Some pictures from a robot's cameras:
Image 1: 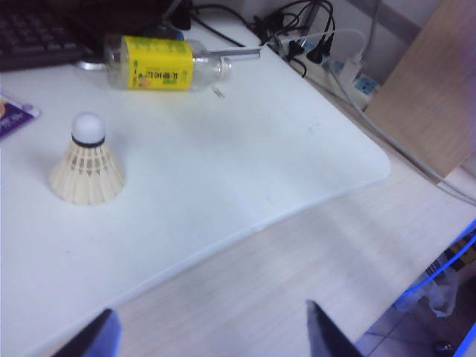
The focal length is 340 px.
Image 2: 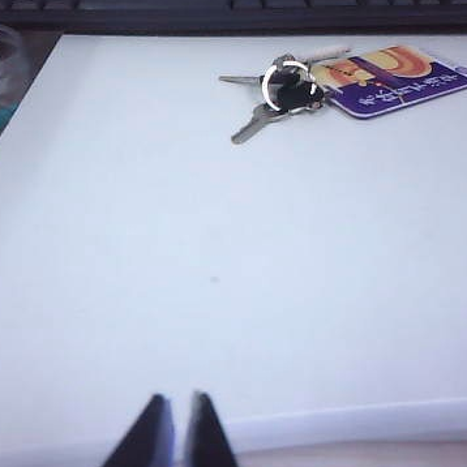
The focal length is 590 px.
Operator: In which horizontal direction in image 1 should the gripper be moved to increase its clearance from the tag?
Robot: right
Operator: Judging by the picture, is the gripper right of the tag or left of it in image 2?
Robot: left
